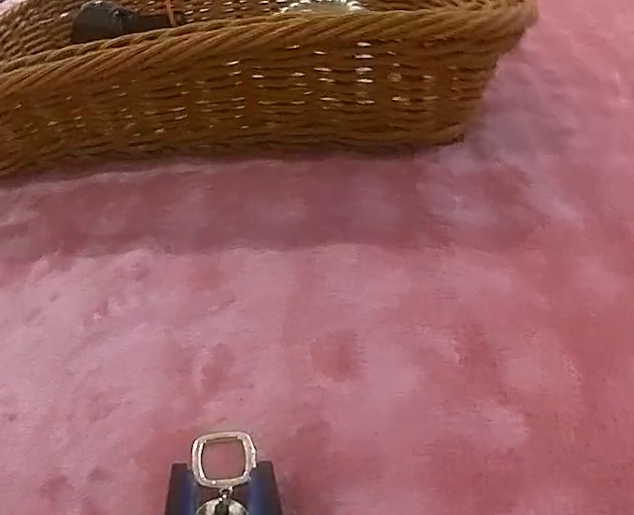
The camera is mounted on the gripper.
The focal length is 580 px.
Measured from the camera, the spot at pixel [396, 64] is 0.187 m away.
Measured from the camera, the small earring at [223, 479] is 0.116 m away.
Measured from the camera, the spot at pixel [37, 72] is 0.183 m away.
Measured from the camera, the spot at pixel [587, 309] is 0.150 m away.
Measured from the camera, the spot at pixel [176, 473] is 0.113 m away.
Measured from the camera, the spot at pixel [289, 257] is 0.177 m away.
